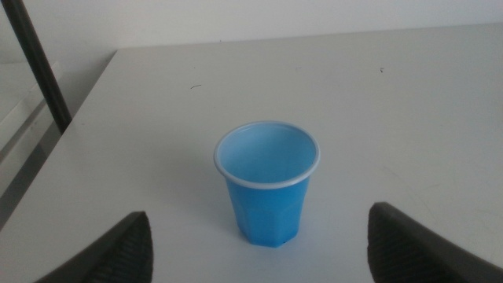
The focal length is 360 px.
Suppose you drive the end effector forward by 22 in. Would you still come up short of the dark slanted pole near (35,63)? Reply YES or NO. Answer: NO
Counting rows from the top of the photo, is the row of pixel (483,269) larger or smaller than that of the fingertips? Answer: larger
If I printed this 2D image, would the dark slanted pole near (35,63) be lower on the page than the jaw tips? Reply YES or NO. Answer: NO
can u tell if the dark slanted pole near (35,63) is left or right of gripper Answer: left
